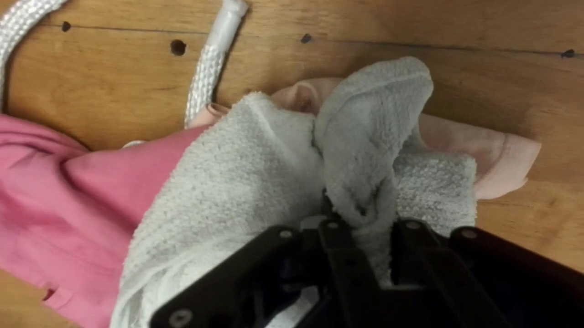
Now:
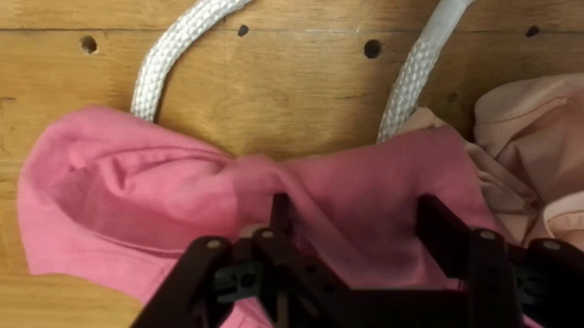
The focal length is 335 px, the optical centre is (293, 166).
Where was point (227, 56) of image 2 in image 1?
[56, 48]
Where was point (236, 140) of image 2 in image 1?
[74, 122]
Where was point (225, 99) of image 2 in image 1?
[60, 87]
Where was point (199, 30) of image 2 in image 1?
[24, 26]
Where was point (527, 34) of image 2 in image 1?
[302, 41]
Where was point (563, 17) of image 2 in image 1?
[329, 27]
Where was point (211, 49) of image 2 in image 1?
[41, 42]
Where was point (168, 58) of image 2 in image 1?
out of view
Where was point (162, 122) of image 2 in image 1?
[11, 105]
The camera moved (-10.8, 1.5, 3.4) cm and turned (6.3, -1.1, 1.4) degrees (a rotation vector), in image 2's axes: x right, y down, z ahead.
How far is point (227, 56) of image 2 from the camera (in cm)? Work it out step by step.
Match in image 1: (56, 48)
Lens distortion: small
With the camera's turn undone = (56, 48) rotated by (-6.3, 1.1, -1.4) degrees = (70, 95)
Disparity in x = 70 − 227 = -157 px
Pixels from centre = 70 − 293 = -223 px
Depth = (focal length × move right − pixels from centre × move ahead) / disparity = (335 × (-10.8) − (-223) × 3.4) / (-157) = (-3618 − (-758.2)) / (-157) = -2859.8 / (-157) = 18.2 cm
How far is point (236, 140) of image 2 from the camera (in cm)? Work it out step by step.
Match in image 1: (74, 122)
Lens distortion: small
With the camera's turn undone = (74, 122) rotated by (-6.3, 1.1, -1.4) degrees = (84, 165)
Disparity in x = 84 − 236 = -152 px
Pixels from centre = 84 − 293 = -209 px
Depth = (focal length × move right − pixels from centre × move ahead) / disparity = (335 × (-10.8) − (-209) × 3.4) / (-152) = (-3618 − (-710.6)) / (-152) = -2907.4 / (-152) = 19.1 cm
